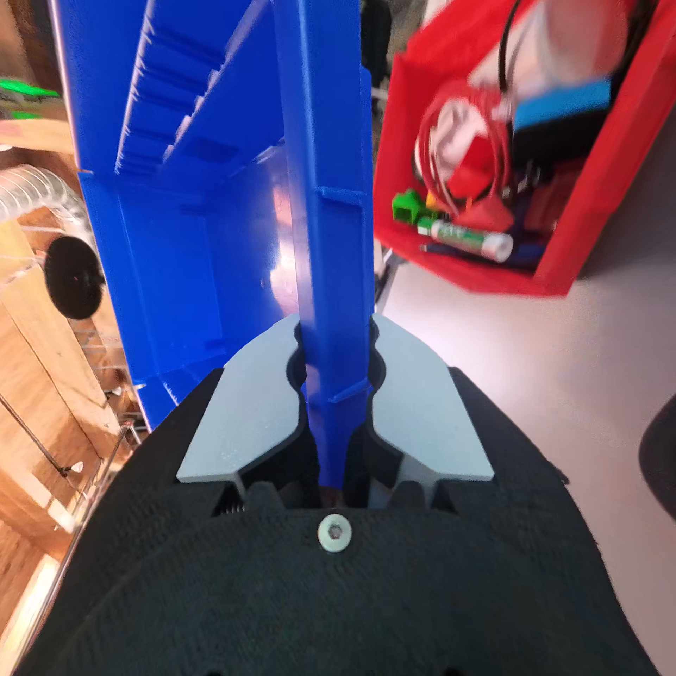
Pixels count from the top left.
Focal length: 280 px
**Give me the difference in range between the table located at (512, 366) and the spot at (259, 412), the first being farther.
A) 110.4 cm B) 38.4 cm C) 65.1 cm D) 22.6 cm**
D

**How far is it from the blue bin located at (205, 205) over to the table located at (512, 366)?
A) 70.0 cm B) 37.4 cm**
B

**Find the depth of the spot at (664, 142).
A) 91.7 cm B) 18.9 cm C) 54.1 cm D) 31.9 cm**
B

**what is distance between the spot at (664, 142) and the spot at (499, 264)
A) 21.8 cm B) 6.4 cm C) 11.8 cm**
C

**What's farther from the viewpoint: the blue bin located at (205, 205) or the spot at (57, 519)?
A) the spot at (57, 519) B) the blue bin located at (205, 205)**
A

